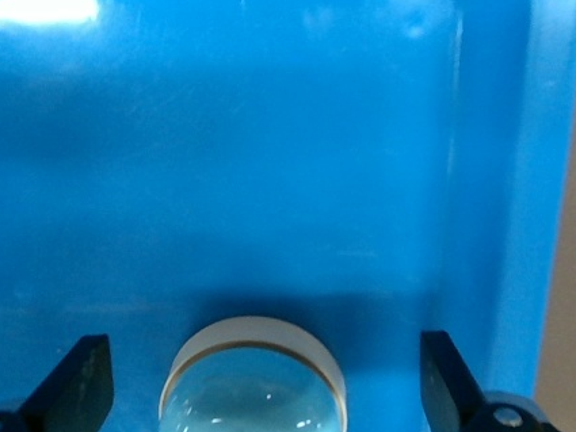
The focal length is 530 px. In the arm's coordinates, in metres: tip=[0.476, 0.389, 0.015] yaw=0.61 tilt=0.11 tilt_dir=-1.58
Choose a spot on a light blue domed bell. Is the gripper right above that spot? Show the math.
Light blue domed bell: at (255, 400)
Spot straight below the gripper: (268, 329)
Gap right in the image ≈ -0.001 m
Gap up in the image ≈ -0.012 m
Image right, in the arm's axes = (cos(yaw), sin(yaw)) = (cos(0.61), sin(0.61)) = (0.820, 0.573)
Image up, in the arm's axes = (-sin(yaw), cos(yaw)) = (-0.573, 0.820)
Move = gap right × image right + gap up × image up = -0.001 × (0.820, 0.573) + (-0.012) × (-0.573, 0.820) = (0.006, -0.010) m
New position = tip + move = (0.476, 0.389) + (0.006, -0.010) = (0.482, 0.379) m
Length of the move = √(0.006² + (-0.010)²) = 0.012 m
Lined up (within 0.02 m)? 0.012 < 0.02, so yes
